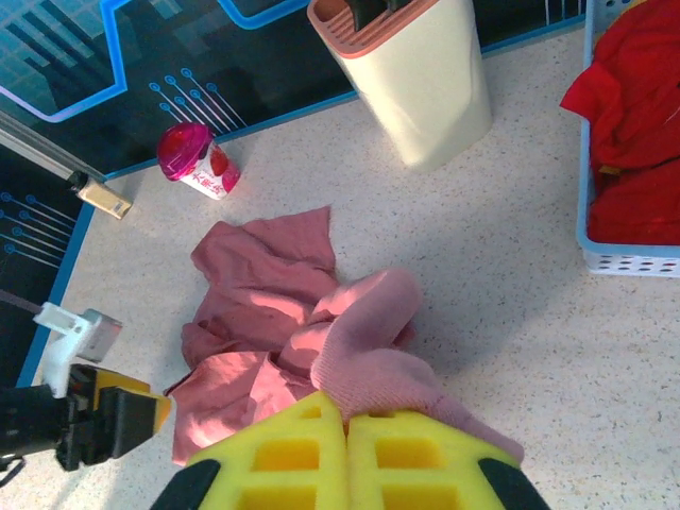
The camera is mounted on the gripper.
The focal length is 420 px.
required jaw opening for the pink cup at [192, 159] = 3.2 in
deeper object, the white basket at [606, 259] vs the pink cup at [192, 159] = The pink cup
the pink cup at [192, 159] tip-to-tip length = 5.1 in
